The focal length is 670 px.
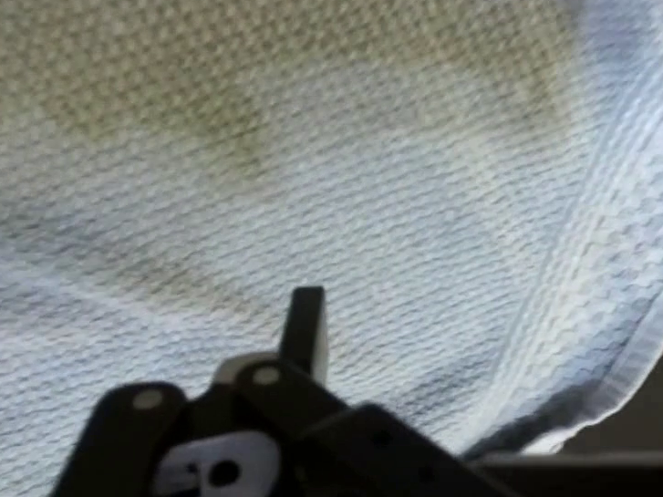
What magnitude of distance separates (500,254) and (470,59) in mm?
72

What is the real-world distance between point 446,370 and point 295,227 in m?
0.088

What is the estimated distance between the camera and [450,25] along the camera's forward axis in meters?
0.201

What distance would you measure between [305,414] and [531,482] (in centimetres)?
3.6

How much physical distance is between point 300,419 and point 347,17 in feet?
0.430

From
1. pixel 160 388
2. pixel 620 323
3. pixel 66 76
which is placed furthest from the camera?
pixel 620 323

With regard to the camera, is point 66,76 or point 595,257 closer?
point 66,76

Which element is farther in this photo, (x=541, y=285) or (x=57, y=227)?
(x=541, y=285)

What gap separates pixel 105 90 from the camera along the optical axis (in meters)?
0.192

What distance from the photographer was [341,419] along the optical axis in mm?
96

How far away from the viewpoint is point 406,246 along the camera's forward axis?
23.1 centimetres

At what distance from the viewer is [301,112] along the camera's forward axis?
0.205 m

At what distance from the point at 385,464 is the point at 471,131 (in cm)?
15.2

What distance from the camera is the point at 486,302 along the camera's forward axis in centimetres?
24.9

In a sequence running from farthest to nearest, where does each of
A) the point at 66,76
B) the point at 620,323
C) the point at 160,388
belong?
the point at 620,323 > the point at 66,76 > the point at 160,388

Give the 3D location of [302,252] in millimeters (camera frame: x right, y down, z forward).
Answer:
(-9, 1, 225)

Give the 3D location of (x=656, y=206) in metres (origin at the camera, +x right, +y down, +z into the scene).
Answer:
(0.122, -0.016, 0.242)

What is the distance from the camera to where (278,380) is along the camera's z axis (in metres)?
0.115

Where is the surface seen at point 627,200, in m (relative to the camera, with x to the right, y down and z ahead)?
(0.110, -0.018, 0.240)

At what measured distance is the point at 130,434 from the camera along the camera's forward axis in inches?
3.99

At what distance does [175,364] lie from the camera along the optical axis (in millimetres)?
234

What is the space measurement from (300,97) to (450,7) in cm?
5.3

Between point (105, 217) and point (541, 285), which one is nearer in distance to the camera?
point (105, 217)
